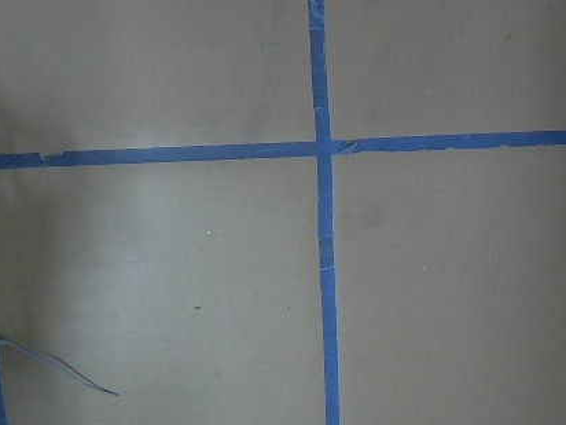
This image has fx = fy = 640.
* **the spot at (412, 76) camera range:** 424 millimeters
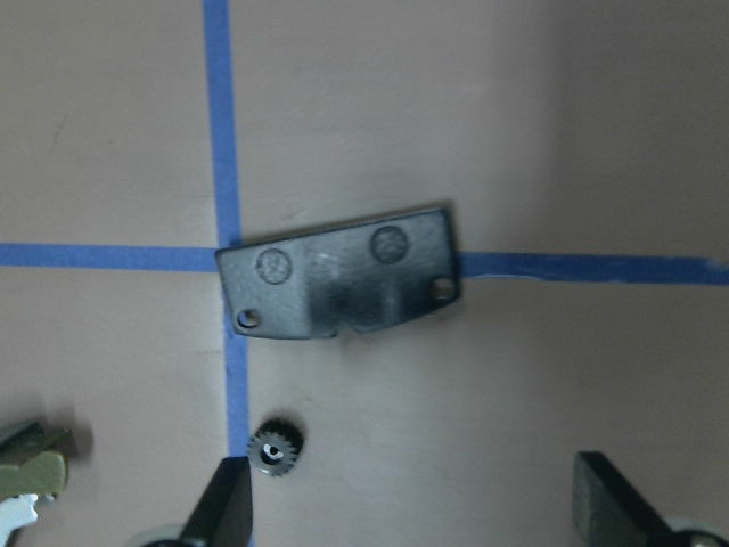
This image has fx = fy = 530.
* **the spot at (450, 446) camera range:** 215 millimeters
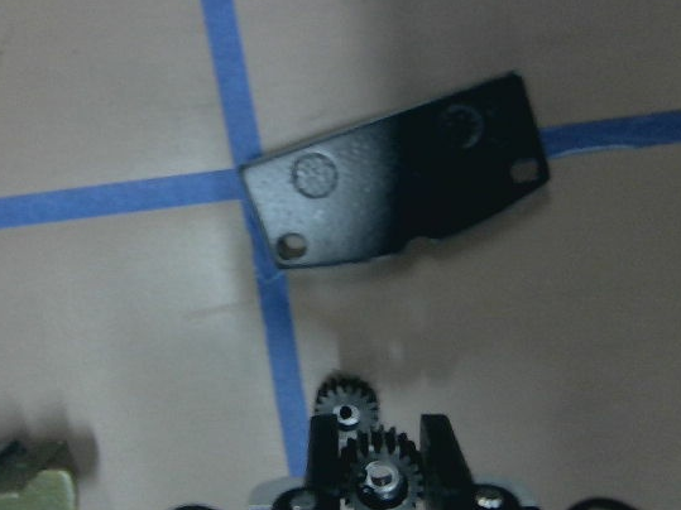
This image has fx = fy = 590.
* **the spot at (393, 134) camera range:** 176 millimeters
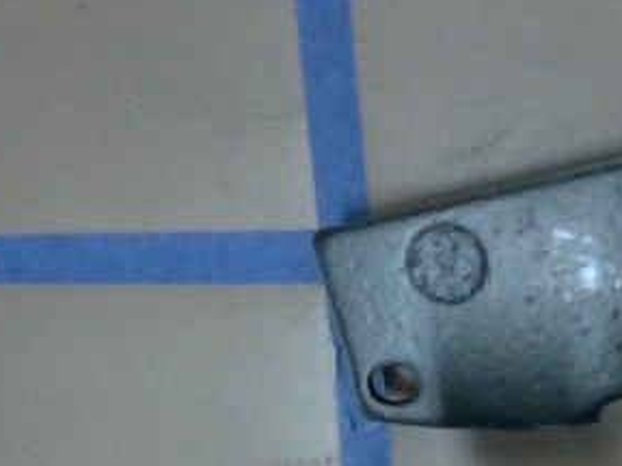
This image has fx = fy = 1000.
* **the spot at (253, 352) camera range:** 192 millimeters
